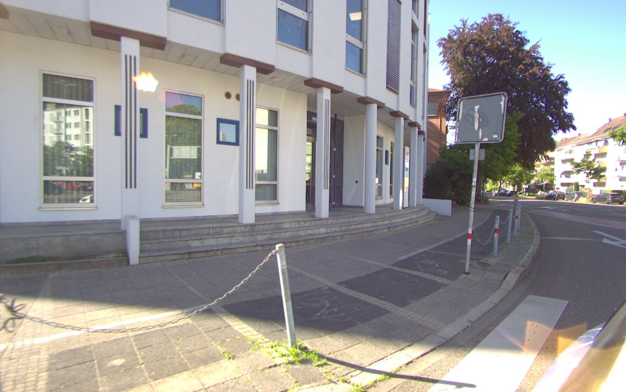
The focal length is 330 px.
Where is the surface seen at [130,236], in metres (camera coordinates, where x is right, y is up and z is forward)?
(-3.09, -0.66, 5.50)

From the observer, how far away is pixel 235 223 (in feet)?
23.7

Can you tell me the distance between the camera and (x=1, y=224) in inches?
246

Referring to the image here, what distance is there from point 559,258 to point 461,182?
17938 millimetres

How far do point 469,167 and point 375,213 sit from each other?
15263 millimetres

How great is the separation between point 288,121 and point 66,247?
629 cm

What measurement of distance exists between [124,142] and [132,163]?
39 centimetres

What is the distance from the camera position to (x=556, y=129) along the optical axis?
106ft

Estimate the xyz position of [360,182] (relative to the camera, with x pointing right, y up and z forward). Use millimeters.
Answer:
(1899, 536, 13209)

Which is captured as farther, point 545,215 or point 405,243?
point 545,215

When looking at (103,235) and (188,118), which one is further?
(188,118)

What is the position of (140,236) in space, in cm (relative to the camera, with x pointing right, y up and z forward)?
(-301, -67, 566)

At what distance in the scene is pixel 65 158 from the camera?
682 centimetres

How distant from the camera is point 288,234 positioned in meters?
7.71

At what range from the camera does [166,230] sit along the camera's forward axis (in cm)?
640

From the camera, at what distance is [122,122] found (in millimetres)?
6000

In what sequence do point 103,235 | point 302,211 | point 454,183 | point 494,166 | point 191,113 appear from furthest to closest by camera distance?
point 454,183
point 494,166
point 302,211
point 191,113
point 103,235

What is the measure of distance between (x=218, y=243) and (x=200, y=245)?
37 centimetres

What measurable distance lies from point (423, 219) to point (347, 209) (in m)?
3.26

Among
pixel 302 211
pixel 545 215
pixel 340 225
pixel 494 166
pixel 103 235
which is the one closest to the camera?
pixel 103 235

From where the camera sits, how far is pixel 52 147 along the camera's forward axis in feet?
22.0

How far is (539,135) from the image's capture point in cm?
2746

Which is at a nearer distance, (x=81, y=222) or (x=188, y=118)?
(x=81, y=222)
